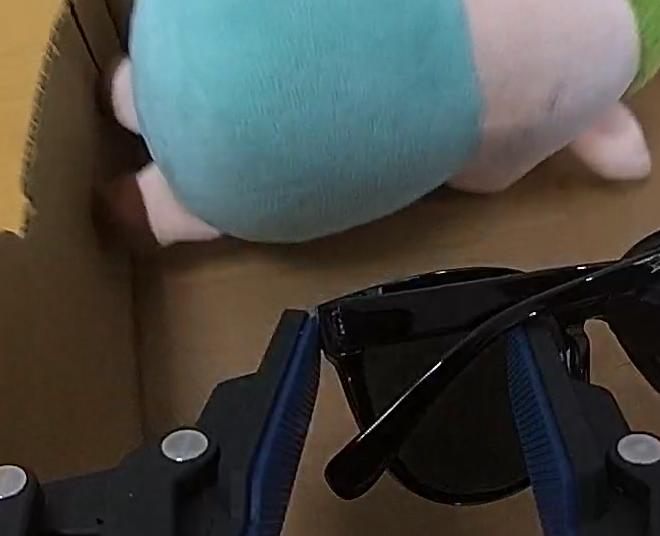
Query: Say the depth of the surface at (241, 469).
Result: The depth of the surface at (241, 469) is 8.1 centimeters.
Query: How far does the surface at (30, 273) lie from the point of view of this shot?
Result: The surface at (30, 273) is at a depth of 14.3 centimeters.
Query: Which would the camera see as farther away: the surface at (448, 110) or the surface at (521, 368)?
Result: Given the surface at (448, 110) and the surface at (521, 368), the farther one from the lens is the surface at (448, 110).
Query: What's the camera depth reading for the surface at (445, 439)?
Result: Along the camera's viewing axis, the surface at (445, 439) is 12.5 centimeters out.
